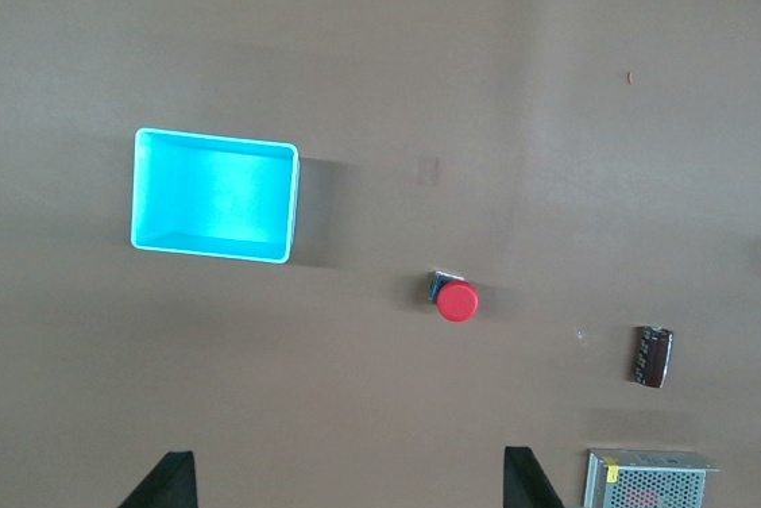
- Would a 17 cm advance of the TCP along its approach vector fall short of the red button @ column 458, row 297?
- yes
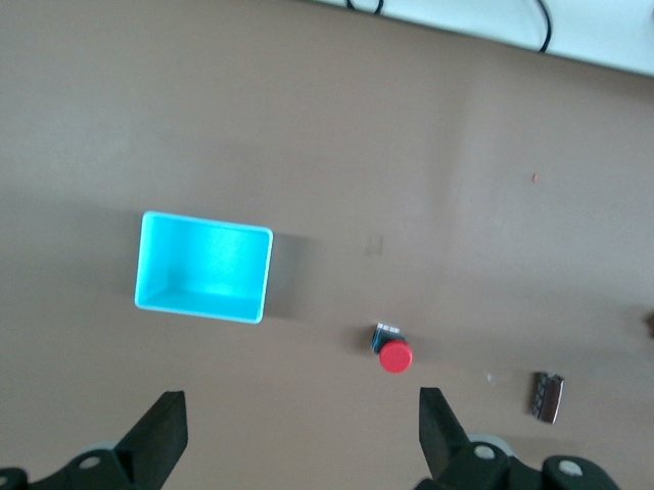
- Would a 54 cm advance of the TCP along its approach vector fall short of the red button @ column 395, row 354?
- no
